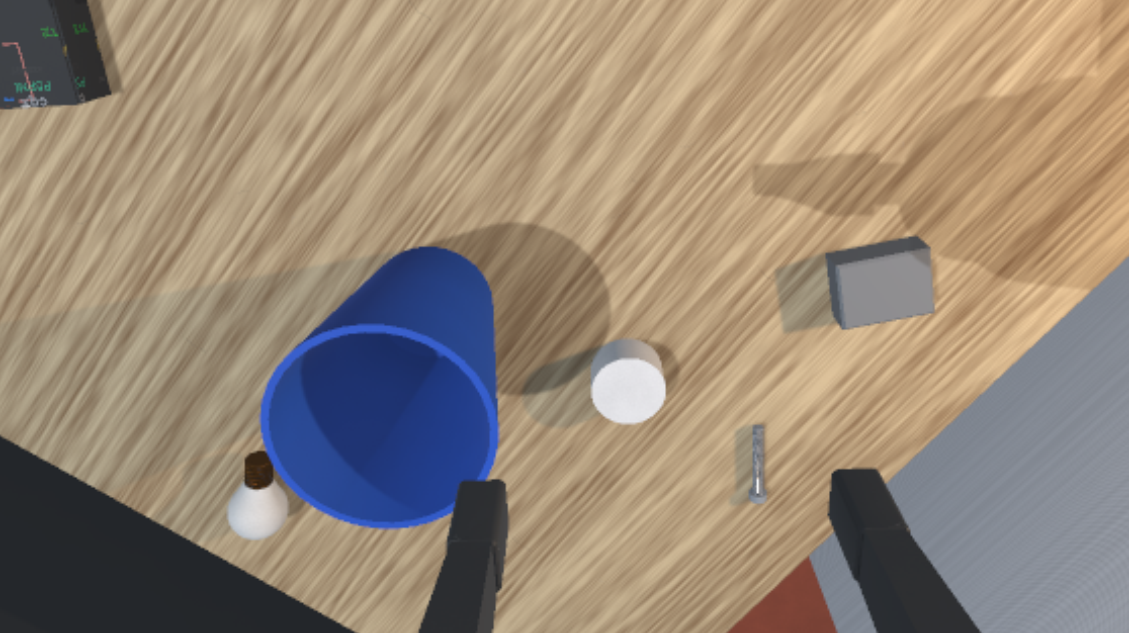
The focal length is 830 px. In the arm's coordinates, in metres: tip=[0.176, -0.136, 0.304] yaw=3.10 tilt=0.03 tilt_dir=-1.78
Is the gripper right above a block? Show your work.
Block: pixel (881, 282)
Going straight down, the gripper lands at: (616, 180)
Offset right in the image ≈ 0.120 m
Offset up in the image ≈ -0.048 m
Image right, in the arm's axes = (cos(yaw), sin(yaw)) = (cos(3.10), sin(3.10)) = (-0.999, 0.042)
Image up, in the arm's axes = (-sin(yaw), cos(yaw)) = (-0.042, -0.999)
Move = offset right · image right + offset up · image up = 0.120 · (-0.999, 0.042) + (-0.048) · (-0.042, -0.999) = (-0.118, 0.053) m
Goal = tip + move = (0.176, -0.136) + (-0.118, 0.053) = (0.058, -0.083) m
Length of the move = √((-0.118)² + 0.053²) = 0.129 m
Lined up (within 0.02 m)? 0.129 ≥ 0.02, so no
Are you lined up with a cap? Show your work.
Cap: pixel (628, 381)
Going straight down, the gripper lands at: (616, 180)
Offset right in the image ≈ 0.003 m
Offset up in the image ≈ -0.093 m
Image right, in the arm's axes = (cos(yaw), sin(yaw)) = (cos(3.10), sin(3.10)) = (-0.999, 0.042)
Image up, in the arm's axes = (-sin(yaw), cos(yaw)) = (-0.042, -0.999)
Move = offset right · image right + offset up · image up = 0.003 · (-0.999, 0.042) + (-0.093) · (-0.042, -0.999) = (0.001, 0.093) m
Goal = tip + move = (0.176, -0.136) + (0.001, 0.093) = (0.177, -0.043) m
Length of the move = √(0.001² + 0.093²) = 0.093 m
Lined up (within 0.02 m)? 0.093 ≥ 0.02, so no
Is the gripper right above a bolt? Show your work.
Bolt: pixel (757, 488)
Going straight down, the gripper lands at: (616, 180)
Offset right in the image ≈ 0.070 m
Offset up in the image ≈ -0.168 m
Image right, in the arm's axes = (cos(yaw), sin(yaw)) = (cos(3.10), sin(3.10)) = (-0.999, 0.042)
Image up, in the arm's axes = (-sin(yaw), cos(yaw)) = (-0.042, -0.999)
Move = offset right · image right + offset up · image up = 0.070 · (-0.999, 0.042) + (-0.168) · (-0.042, -0.999) = (-0.063, 0.171) m
Goal = tip + move = (0.176, -0.136) + (-0.063, 0.171) = (0.113, 0.035) m
Length of the move = √((-0.063)² + 0.171²) = 0.182 m
Lined up (within 0.02 m)? 0.182 ≥ 0.02, so no
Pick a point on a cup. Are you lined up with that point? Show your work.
Cup: pixel (391, 395)
Going straight down, the gripper lands at: (616, 180)
Offset right in the image ≈ -0.106 m
Offset up in the image ≈ -0.087 m
Image right, in the arm's axes = (cos(yaw), sin(yaw)) = (cos(3.10), sin(3.10)) = (-0.999, 0.042)
Image up, in the arm's axes = (-sin(yaw), cos(yaw)) = (-0.042, -0.999)
Move = offset right · image right + offset up · image up = -0.106 · (-0.999, 0.042) + (-0.087) · (-0.042, -0.999) = (0.110, 0.082) m
Goal = tip + move = (0.176, -0.136) + (0.110, 0.082) = (0.286, -0.054) m
Length of the move = √(0.110² + 0.082²) = 0.137 m
Lined up (within 0.02 m)? 0.137 ≥ 0.02, so no
